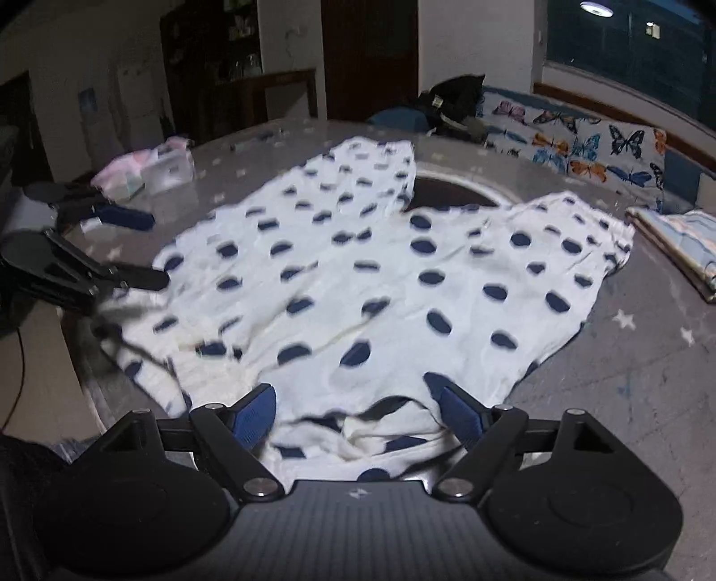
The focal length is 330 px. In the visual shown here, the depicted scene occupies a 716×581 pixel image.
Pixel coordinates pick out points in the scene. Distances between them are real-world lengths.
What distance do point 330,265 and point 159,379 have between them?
157 millimetres

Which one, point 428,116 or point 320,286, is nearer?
point 320,286

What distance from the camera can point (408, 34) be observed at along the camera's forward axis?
181.8 cm

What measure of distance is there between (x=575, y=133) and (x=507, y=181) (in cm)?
154.8

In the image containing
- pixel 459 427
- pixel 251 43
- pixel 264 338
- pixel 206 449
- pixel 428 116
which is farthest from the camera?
pixel 251 43

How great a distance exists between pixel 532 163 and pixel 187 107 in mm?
4567

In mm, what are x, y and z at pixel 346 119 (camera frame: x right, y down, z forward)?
(-99, -1679, 2584)

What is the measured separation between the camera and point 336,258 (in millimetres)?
275

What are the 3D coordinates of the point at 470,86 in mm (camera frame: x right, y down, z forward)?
(688, -1361, 1606)

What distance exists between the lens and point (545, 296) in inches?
9.08

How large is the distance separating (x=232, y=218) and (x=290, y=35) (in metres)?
3.11

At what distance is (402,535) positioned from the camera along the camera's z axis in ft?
0.14

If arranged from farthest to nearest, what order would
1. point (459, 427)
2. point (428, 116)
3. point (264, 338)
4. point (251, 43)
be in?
1. point (251, 43)
2. point (428, 116)
3. point (264, 338)
4. point (459, 427)

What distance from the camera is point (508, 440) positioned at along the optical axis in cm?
7.2

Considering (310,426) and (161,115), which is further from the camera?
(161,115)

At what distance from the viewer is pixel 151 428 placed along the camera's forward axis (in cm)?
7.0

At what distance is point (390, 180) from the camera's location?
0.40m

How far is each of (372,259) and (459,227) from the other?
0.316 feet

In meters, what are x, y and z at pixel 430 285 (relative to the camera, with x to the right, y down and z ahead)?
(0.054, -0.018, 0.245)

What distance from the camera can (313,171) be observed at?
0.44m

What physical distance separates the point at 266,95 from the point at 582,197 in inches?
133.23

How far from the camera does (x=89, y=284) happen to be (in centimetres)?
13.9
